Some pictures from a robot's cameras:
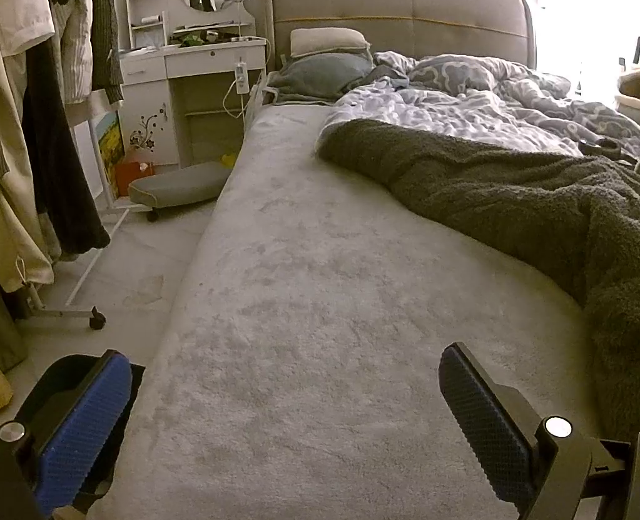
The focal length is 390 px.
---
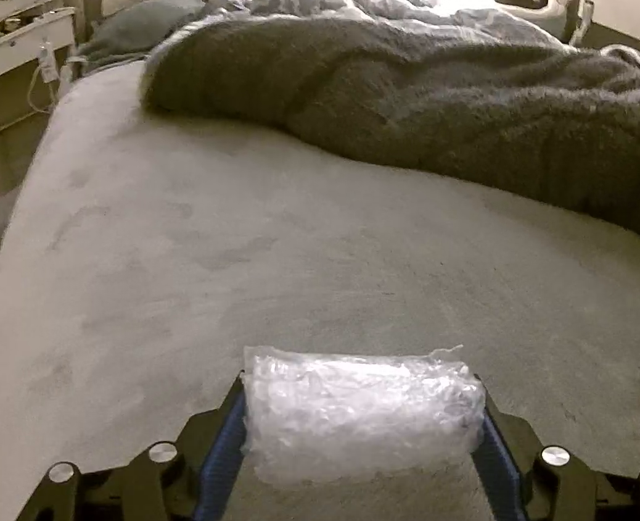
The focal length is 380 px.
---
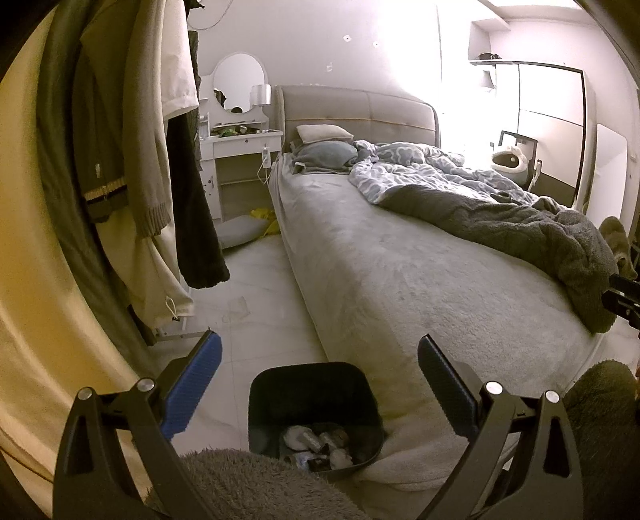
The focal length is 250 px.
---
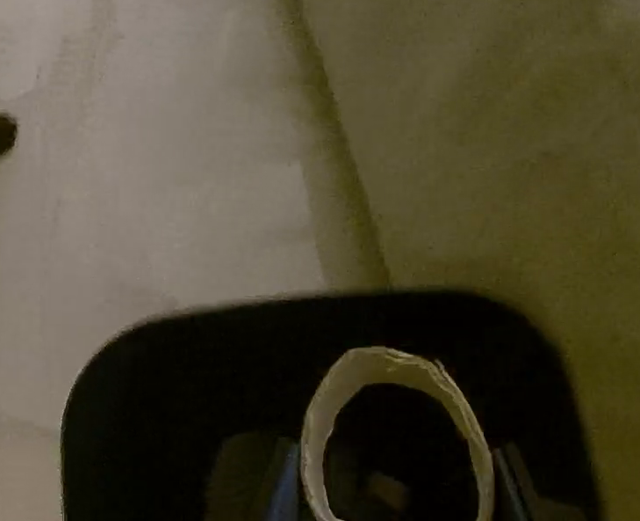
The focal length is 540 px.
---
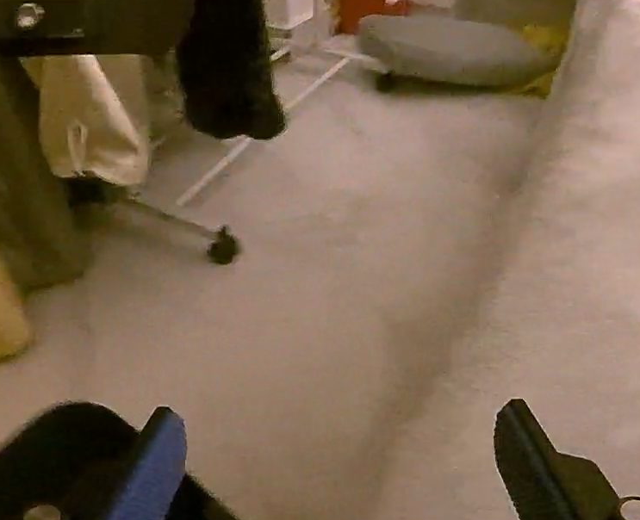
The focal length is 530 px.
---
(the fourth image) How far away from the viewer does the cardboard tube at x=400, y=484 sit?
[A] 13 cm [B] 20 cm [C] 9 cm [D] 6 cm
B
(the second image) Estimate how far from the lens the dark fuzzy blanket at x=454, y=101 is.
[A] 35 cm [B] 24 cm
B
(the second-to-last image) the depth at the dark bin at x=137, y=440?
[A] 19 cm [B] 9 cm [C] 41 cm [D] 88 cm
A
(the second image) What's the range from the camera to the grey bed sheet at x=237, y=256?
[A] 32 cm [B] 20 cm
B
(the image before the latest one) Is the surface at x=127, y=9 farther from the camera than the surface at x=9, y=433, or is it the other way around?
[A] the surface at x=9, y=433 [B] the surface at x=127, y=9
B
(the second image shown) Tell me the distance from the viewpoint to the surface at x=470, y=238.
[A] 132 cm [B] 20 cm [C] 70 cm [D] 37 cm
B
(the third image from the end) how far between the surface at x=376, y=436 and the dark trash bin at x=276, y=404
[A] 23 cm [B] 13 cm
A
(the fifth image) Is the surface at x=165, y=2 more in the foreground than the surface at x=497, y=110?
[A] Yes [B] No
A
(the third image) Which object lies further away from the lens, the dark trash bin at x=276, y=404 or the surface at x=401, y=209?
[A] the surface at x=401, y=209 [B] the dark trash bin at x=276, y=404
A
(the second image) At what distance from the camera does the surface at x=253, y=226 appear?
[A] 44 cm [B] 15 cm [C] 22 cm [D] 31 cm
C
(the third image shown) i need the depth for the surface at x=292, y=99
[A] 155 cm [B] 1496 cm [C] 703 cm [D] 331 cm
A
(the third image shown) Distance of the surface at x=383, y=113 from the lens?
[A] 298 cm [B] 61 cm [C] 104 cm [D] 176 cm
D
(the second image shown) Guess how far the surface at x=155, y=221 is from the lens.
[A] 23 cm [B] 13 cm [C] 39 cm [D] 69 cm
A
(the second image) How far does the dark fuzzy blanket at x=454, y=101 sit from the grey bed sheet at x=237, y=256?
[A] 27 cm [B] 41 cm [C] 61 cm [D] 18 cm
D
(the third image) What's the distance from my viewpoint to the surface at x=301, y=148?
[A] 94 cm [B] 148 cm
B
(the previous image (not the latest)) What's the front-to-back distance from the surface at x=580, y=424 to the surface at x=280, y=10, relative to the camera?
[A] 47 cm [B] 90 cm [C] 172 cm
A
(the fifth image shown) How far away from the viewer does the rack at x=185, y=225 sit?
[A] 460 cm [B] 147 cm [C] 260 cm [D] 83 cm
D
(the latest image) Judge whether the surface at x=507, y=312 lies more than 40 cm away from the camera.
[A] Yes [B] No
B
